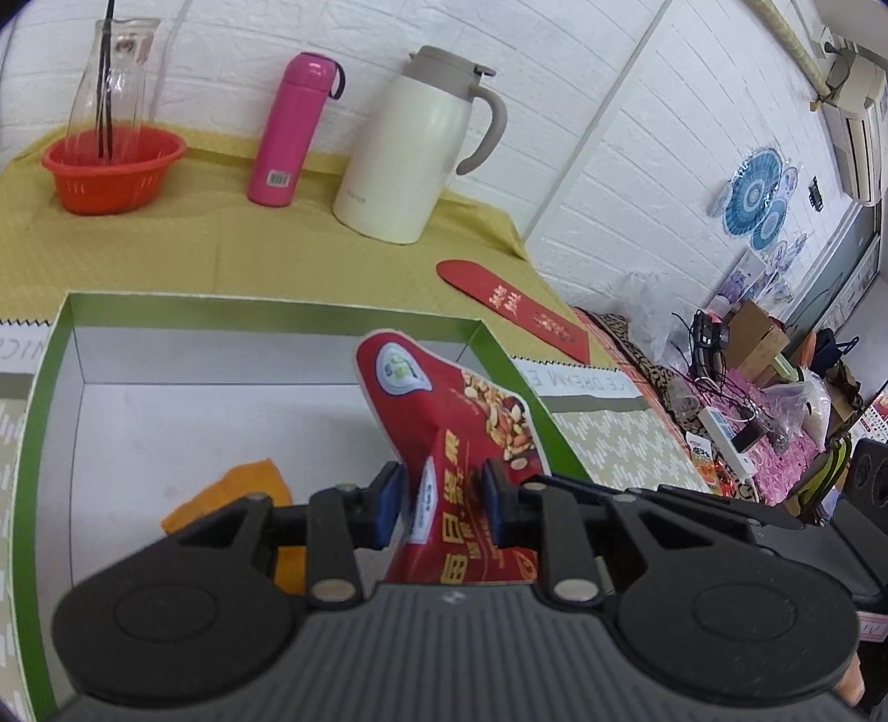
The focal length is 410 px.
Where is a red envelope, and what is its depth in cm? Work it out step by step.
Position in the image: (510, 305)
Opposite edges: (442, 261), (589, 350)
Size in the image = sqrt((589 - 442)^2 + (350 - 261)^2) = 172 px
Actual size ≈ 22.6 cm
Distance = focal length * actual size / size in the image = 410 * 22.6 / 172 = 53.9 cm
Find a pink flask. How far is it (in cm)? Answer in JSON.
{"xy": [288, 133], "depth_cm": 39.5}
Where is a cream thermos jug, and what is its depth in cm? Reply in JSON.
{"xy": [410, 150], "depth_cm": 43.7}
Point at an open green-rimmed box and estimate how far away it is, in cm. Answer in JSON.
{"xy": [266, 305], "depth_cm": 20.8}
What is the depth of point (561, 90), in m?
0.544
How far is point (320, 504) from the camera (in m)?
0.091
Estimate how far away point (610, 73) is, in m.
0.538
